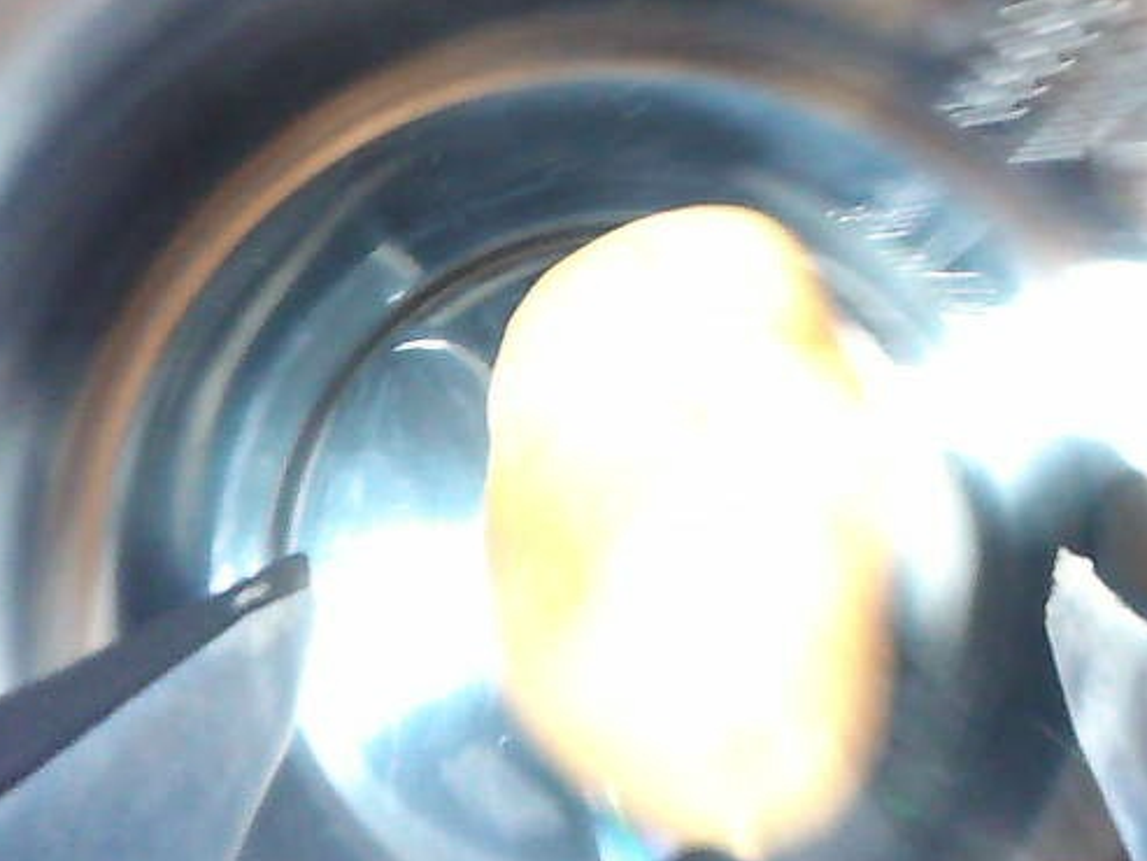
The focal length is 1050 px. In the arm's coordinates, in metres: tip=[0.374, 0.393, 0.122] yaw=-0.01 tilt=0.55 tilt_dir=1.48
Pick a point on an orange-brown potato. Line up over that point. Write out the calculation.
Orange-brown potato: pixel (685, 522)
Where the gripper would land: (687, 580)
Gap right in the image ≈ 0.000 m
Gap up in the image ≈ 0.008 m
Image right, in the arm's axes = (cos(yaw), sin(yaw)) = (cos(-0.01), sin(-0.01)) = (1.000, -0.010)
Image up, in the arm's axes = (-sin(yaw), cos(yaw)) = (0.010, 1.000)
Move = gap right · image right + gap up · image up = 0.000 · (1.000, -0.010) + 0.008 · (0.010, 1.000) = (0.000, 0.008) m
Target = tip + move = (0.374, 0.393) + (0.000, 0.008) = (0.374, 0.401) m
Distance to move = √(0.000² + 0.008²) = 0.008 m
Lined up before the move (within 0.02 m)? 0.008 < 0.02, so yes
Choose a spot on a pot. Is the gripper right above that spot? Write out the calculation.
Pot: pixel (182, 289)
Where the gripper would land: (687, 580)
Gap right in the image ≈ -0.083 m
Gap up in the image ≈ 0.047 m
Image right, in the arm's axes = (cos(yaw), sin(yaw)) = (cos(-0.01), sin(-0.01)) = (1.000, -0.010)
Image up, in the arm's axes = (-sin(yaw), cos(yaw)) = (0.010, 1.000)
Move = gap right · image right + gap up · image up = -0.083 · (1.000, -0.010) + 0.047 · (0.010, 1.000) = (-0.083, 0.048) m
Target = tip + move = (0.374, 0.393) + (-0.083, 0.048) = (0.291, 0.441) m
Distance to move = √((-0.083)² + 0.048²) = 0.096 m
Lined up (within 0.02 m)? 0.096 ≥ 0.02, so no
